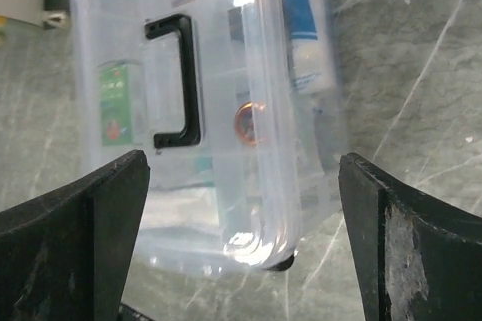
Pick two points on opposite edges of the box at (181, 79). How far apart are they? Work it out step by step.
Real size: about 19.6 cm
Endpoints: (77, 87), (335, 68)
Size in pixels = sqrt((335 - 77)^2 + (87 - 68)^2) = 259 px
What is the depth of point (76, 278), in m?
0.091
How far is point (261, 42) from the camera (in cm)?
20.4
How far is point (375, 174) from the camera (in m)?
0.116
